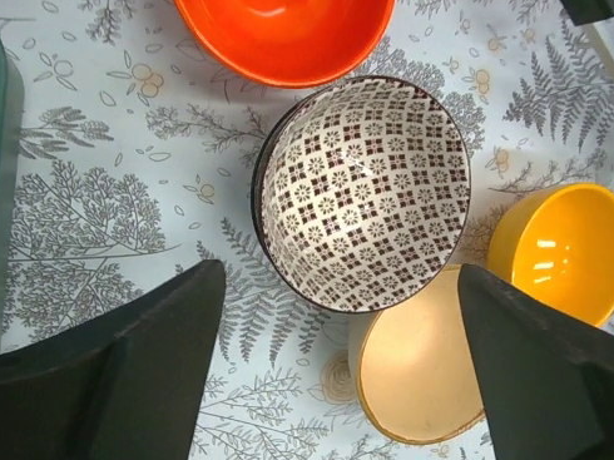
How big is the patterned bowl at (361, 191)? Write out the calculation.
True size ≈ 11.3 cm
Opposite edges: (360, 78), (360, 311)
Apparent size = 311 − 78 = 233 px
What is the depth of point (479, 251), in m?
0.366
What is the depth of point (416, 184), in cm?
28.2
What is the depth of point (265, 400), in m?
0.318
